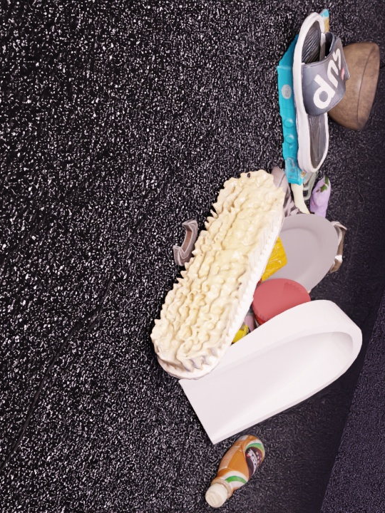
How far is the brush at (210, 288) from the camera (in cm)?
75.9
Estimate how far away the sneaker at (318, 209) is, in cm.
103.3
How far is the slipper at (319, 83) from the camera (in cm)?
96.0
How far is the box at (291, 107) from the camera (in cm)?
105.2
